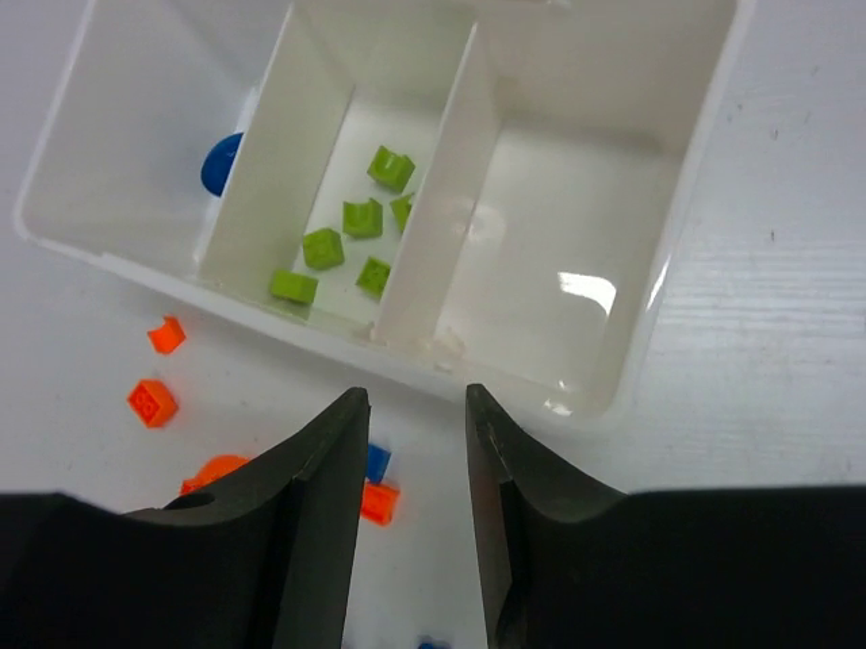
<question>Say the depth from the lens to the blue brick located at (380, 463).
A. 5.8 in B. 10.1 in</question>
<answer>B</answer>
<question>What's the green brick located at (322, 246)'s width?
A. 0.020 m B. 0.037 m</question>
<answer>A</answer>
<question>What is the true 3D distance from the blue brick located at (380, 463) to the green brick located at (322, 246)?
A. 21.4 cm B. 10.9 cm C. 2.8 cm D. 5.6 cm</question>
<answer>B</answer>
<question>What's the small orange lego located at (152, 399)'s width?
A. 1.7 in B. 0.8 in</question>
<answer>B</answer>
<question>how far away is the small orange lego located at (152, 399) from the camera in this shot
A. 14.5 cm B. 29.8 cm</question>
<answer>B</answer>
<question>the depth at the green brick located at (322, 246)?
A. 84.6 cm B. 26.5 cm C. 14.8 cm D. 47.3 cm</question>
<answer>B</answer>
